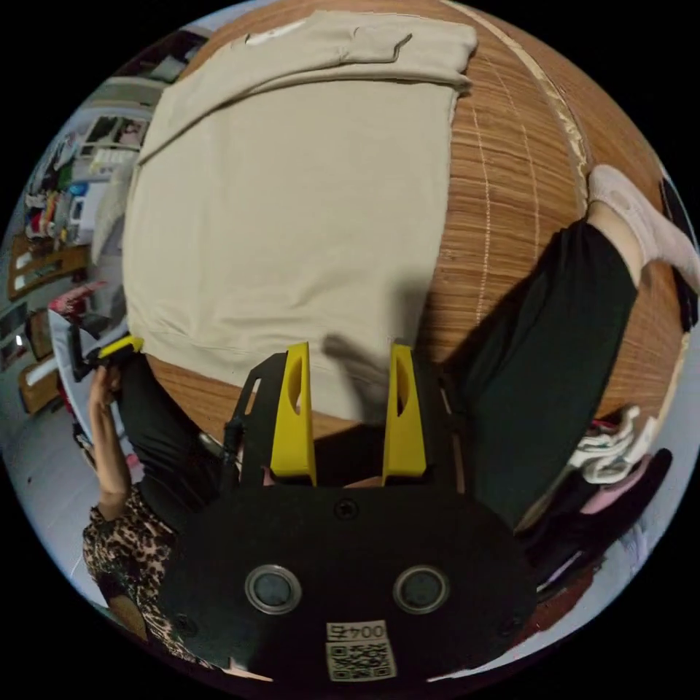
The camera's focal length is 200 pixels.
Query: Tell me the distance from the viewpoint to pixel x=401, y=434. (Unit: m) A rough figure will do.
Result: 0.07 m.
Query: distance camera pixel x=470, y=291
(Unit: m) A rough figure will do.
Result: 0.18 m.
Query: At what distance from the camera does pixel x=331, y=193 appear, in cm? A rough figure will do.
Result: 16 cm.
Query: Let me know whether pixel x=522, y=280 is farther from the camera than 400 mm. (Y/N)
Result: N.
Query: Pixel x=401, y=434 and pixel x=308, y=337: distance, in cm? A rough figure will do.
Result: 18 cm.
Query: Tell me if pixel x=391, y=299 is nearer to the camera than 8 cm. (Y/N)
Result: N.
